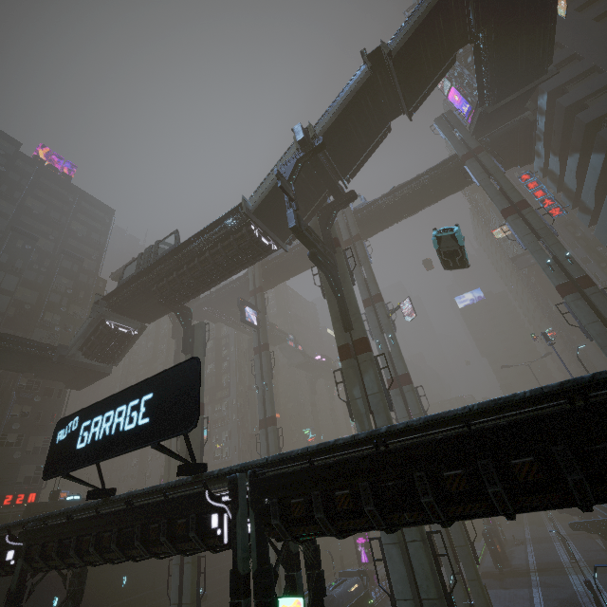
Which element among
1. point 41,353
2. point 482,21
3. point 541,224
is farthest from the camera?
point 41,353

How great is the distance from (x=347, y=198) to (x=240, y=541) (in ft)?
74.0

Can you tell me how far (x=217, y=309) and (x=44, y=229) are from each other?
92.3 feet

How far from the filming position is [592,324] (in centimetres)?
2222

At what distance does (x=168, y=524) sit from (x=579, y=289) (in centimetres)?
3012

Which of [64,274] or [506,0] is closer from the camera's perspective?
[506,0]

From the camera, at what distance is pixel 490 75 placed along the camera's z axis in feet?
83.4

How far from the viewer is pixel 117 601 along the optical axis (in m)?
26.6

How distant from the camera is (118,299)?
2895cm

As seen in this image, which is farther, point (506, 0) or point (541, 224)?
point (541, 224)

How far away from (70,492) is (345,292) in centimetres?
8983

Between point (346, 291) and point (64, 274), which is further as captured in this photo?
point (64, 274)

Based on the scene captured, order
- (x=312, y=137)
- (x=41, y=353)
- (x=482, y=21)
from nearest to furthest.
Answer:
1. (x=312, y=137)
2. (x=482, y=21)
3. (x=41, y=353)

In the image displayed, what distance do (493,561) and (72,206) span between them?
8010 cm

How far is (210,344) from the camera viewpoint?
72.1 meters

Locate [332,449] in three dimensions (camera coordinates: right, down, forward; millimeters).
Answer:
(809, 4074, 8492)

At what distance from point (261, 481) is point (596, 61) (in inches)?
1783

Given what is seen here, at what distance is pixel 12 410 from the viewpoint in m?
33.1

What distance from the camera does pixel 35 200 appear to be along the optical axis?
1805 inches

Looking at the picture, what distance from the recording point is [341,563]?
4731 centimetres

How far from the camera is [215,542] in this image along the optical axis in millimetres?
9094

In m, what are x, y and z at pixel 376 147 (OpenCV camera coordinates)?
(6.10, -13.11, 25.50)

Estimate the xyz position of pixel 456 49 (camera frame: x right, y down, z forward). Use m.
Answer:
(12.27, -20.32, 24.31)
